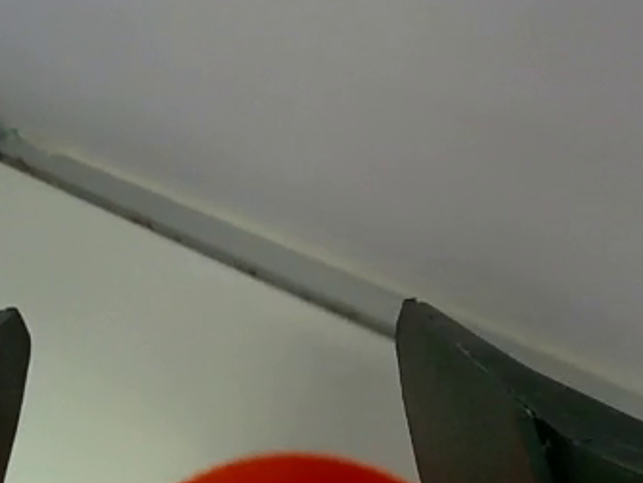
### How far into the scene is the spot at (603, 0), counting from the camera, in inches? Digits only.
10.9

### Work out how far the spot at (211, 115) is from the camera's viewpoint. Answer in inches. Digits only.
18.0

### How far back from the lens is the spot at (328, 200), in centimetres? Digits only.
44.6

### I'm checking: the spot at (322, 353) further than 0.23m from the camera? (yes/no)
yes

